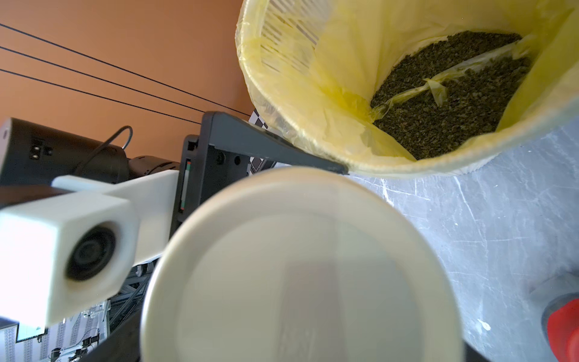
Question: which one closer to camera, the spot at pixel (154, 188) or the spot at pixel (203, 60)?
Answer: The spot at pixel (154, 188)

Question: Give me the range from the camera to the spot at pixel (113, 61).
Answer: ~440 mm

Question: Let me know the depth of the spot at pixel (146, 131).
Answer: ~551 mm

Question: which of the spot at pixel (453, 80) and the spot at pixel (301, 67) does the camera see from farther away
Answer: The spot at pixel (453, 80)

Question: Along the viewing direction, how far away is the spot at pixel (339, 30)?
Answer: ~267 mm

